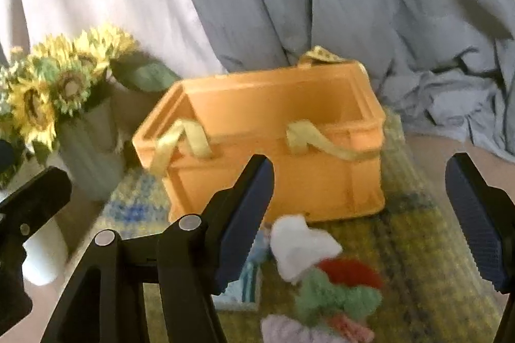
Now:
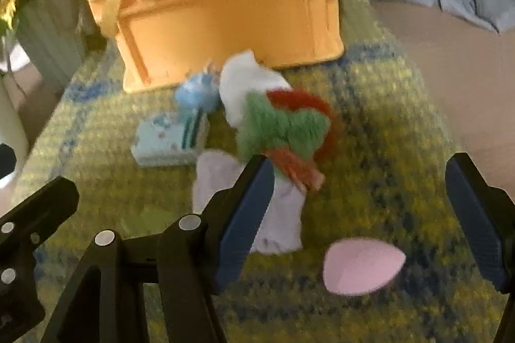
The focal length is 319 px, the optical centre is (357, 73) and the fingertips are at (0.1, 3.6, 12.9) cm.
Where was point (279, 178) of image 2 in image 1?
[336, 336]
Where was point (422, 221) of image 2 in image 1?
out of view
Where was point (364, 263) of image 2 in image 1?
out of view
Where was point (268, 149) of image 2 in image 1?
[326, 314]
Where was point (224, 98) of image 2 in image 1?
[275, 252]
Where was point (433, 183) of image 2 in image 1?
[465, 330]
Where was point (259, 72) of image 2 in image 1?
[308, 233]
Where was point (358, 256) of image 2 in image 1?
out of view
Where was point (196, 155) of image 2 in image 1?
[257, 311]
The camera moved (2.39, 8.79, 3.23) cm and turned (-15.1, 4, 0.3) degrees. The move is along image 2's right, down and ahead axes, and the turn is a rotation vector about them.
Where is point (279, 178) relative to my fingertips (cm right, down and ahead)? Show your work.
Match in image 1: (336, 336)
Lens distortion: too large to triangulate
Estimated depth: about 21.5 cm
Right of the camera: about -5.6 cm
Down from the camera: about 7.5 cm
From the fingertips = (right, down, depth) - fingertips = (-5.6, 7.5, 21.5) - (0.1, 3.6, 12.9) = (-5.7, 3.9, 8.6) cm
Would closing now pinch that exact spot? no
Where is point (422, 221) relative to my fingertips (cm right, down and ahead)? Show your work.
Match in image 1: out of view, so can't triangulate
Estimated depth: about 21.5 cm
Right of the camera: about 4.8 cm
Down from the camera: about 11.0 cm
From the fingertips = (right, down, depth) - fingertips = (4.8, 11.0, 21.5) - (0.1, 3.6, 12.9) = (4.7, 7.4, 8.6) cm
Would closing now pinch that exact spot? no
